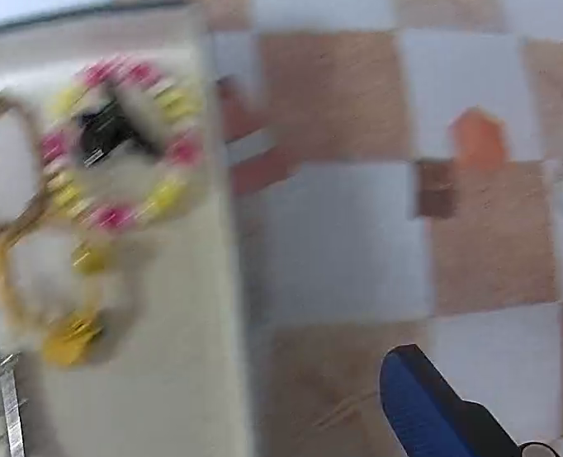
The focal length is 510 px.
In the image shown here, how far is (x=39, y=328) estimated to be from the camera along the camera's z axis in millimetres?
161

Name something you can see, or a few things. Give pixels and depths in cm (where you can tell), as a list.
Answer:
- bead bracelet [131,150]
- shallow grey tray [229,301]
- yellow hair tie [57,290]
- silver star clip [13,431]: 15.2 cm

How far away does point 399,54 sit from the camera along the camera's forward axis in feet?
0.67

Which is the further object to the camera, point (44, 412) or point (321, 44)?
point (321, 44)

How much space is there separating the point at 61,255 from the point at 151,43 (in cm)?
8.9

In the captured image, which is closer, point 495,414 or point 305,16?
point 495,414

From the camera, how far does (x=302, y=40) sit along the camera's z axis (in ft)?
0.65

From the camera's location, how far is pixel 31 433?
15.3 cm

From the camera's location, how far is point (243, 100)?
0.627ft

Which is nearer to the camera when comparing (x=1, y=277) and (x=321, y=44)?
(x=1, y=277)

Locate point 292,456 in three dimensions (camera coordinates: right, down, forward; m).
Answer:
(0.007, 0.081, 0.169)

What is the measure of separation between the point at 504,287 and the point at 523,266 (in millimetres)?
13

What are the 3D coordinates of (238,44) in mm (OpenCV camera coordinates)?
(-15, -74, 196)

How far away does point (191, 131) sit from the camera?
182 millimetres

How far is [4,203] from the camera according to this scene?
6.57 inches

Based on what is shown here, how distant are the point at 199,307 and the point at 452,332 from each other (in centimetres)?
9.6

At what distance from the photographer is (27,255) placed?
165 mm

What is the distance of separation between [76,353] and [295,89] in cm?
12.8
